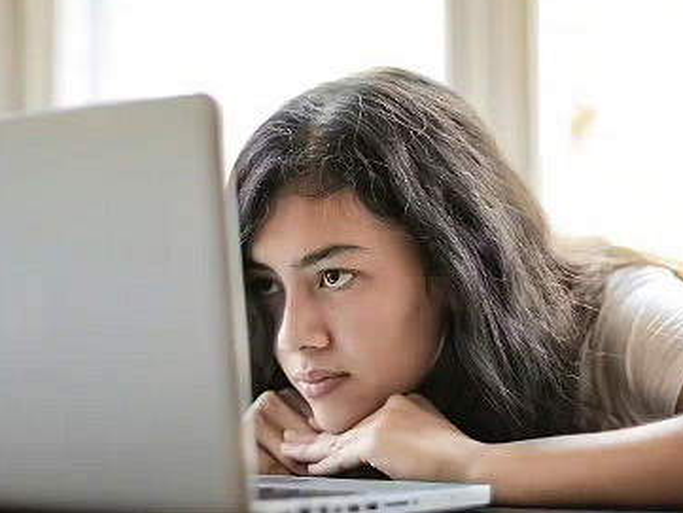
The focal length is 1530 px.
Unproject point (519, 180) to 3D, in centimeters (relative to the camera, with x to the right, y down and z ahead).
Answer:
(18, -8, 156)

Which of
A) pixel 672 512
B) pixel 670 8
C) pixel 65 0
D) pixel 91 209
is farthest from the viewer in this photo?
pixel 65 0

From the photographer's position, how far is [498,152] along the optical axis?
154 centimetres

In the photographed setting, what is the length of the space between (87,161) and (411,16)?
170cm

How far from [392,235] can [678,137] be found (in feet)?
3.10

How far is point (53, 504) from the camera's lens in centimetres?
87

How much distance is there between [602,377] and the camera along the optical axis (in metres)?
1.50

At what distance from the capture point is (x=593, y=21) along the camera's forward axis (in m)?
2.33

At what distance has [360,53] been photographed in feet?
8.24

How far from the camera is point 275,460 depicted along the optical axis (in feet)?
4.63

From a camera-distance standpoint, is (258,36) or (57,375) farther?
(258,36)

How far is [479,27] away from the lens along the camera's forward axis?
7.86 feet

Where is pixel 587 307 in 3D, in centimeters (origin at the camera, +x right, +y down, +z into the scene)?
(25, 5, 154)

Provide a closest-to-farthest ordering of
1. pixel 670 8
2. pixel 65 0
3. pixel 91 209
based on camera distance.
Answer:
pixel 91 209
pixel 670 8
pixel 65 0

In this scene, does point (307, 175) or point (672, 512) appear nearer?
point (672, 512)

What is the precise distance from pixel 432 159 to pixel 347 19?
1.13 metres

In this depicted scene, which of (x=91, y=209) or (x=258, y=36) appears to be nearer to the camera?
(x=91, y=209)

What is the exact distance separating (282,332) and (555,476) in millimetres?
350

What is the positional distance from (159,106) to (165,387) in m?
0.14

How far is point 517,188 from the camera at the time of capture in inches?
60.8

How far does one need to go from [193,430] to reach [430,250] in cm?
68

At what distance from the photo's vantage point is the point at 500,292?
57.6 inches

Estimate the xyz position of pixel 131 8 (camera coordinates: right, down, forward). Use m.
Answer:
(-0.38, -0.45, 2.80)
